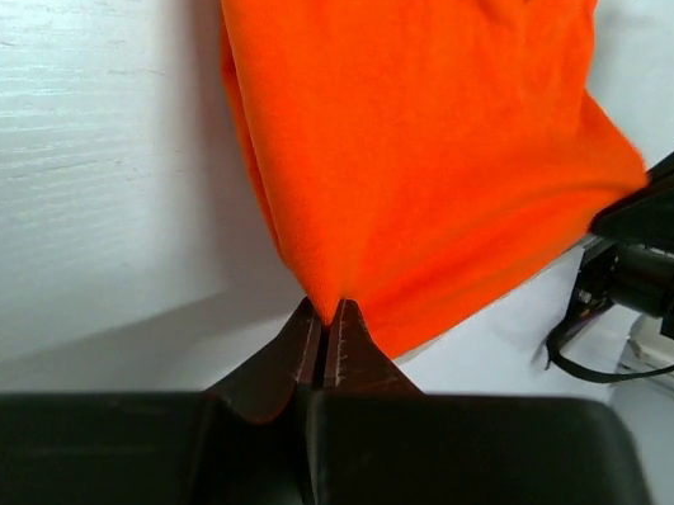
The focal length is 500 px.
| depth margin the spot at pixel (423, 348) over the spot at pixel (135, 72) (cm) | 16 |
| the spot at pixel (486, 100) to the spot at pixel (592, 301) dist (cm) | 33 |
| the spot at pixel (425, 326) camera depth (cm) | 20 |
